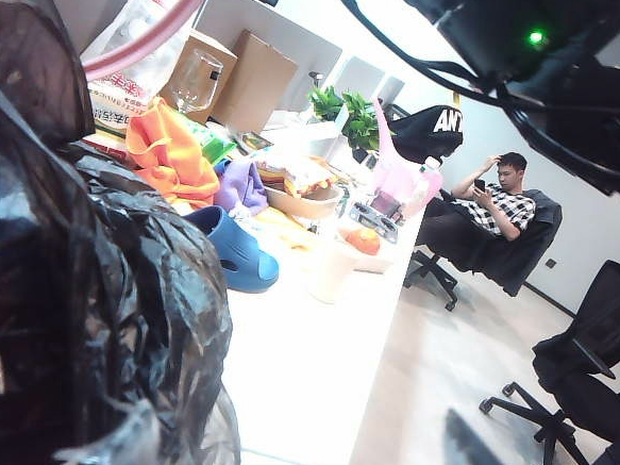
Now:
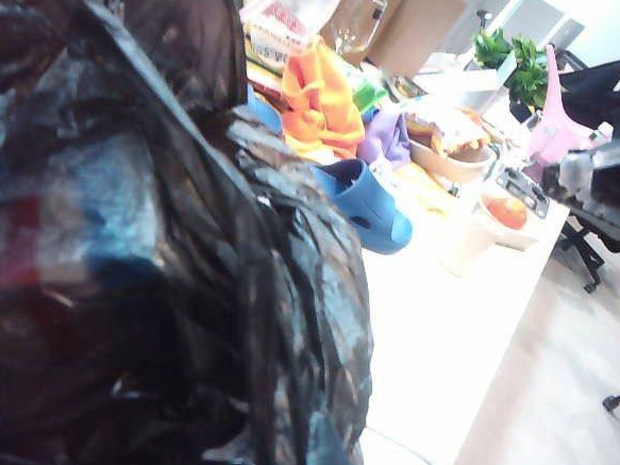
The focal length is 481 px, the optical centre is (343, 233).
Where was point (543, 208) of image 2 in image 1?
[393, 234]
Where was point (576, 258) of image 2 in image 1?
[434, 282]
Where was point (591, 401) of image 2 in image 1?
[470, 409]
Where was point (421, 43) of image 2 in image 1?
[262, 100]
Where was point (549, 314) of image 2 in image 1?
[420, 337]
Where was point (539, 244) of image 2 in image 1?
[395, 266]
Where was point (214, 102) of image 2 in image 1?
[62, 133]
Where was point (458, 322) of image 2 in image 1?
[333, 345]
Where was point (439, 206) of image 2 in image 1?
[302, 243]
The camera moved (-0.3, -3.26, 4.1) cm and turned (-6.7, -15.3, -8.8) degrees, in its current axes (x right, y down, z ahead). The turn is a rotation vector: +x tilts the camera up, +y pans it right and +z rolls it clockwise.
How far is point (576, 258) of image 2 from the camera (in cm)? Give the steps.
Same point in image 1: (434, 282)
Lens distortion: small
Without the rotation = (434, 282) rotated by (6.7, 15.3, 8.8) degrees = (571, 252)
Disparity in y = 252 - 258 = -6 px, too small to triangulate
Estimated depth ~ 341.8 cm
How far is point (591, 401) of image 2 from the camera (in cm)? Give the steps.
Same point in image 1: (470, 409)
Lens distortion: small
Without the rotation = (470, 409) rotated by (6.7, 15.3, 8.8) degrees = (585, 391)
Disparity in y = 391 - 401 = -10 px
Pixels from centre = 391 - 233 = 158 px
Depth = (focal length * move down - pixels from centre * move ahead) / disparity = (481 * (-3.26) - 158 * 4.1) / (-10) = (-1568.06 - 647.8) / (-10) = -2215.86 / (-10) = 221.6 cm
